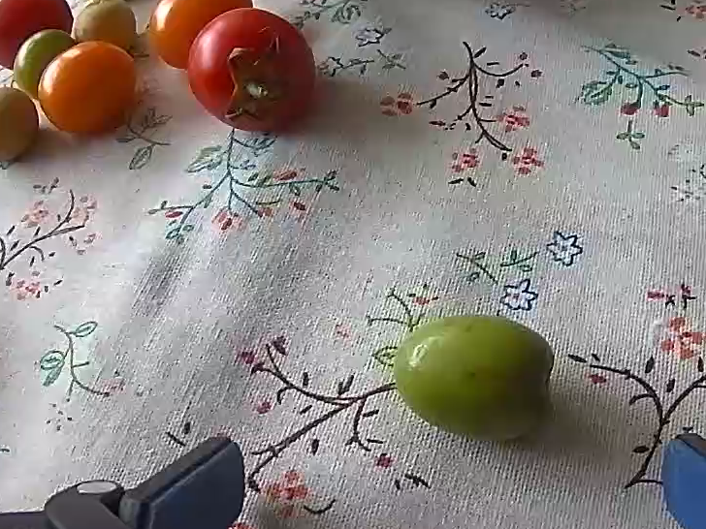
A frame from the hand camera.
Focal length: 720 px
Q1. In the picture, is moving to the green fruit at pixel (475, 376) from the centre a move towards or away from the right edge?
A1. towards

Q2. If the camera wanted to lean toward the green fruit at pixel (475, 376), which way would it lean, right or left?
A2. right

